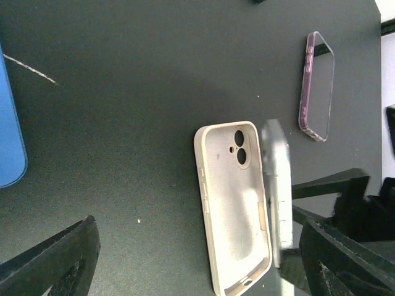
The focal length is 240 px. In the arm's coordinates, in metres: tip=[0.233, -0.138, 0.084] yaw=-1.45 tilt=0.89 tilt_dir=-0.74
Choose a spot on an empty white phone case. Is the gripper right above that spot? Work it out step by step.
Empty white phone case: pixel (234, 209)
Spot straight below the gripper: (116, 209)
Gap right in the picture ≈ 0.115 m
Gap up in the picture ≈ -0.012 m
Picture right, in the arm's axes = (cos(yaw), sin(yaw)) = (cos(-1.45), sin(-1.45)) = (0.121, -0.993)
Picture up, in the arm's axes = (-sin(yaw), cos(yaw)) = (0.993, 0.121)
Move = gap right * picture right + gap up * picture up = 0.115 * (0.121, -0.993) + (-0.012) * (0.993, 0.121) = (0.002, -0.116) m
New position = tip + move = (0.233, -0.138) + (0.002, -0.116) = (0.235, -0.254) m
Length of the move = sqrt(0.002^2 + (-0.116)^2) = 0.116 m
Lined up (within 0.02 m)? 0.116 >= 0.02, so no
